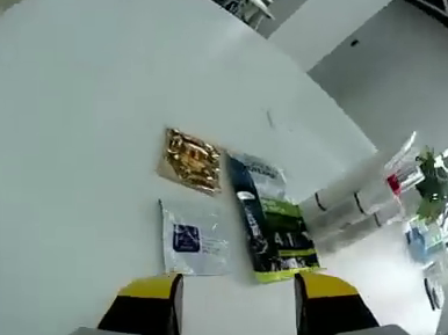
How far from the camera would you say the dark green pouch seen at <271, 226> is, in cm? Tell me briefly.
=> The depth is 25.3 centimetres.
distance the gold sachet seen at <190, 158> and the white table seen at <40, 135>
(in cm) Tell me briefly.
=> Roughly 14.3 centimetres in a straight line.
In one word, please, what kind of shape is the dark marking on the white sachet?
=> Square
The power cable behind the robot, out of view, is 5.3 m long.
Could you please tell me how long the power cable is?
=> 5.3 m
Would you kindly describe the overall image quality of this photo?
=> The photo is bright but rather blurry and low in detail.
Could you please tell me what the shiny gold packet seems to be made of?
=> Foil or shiny plastic
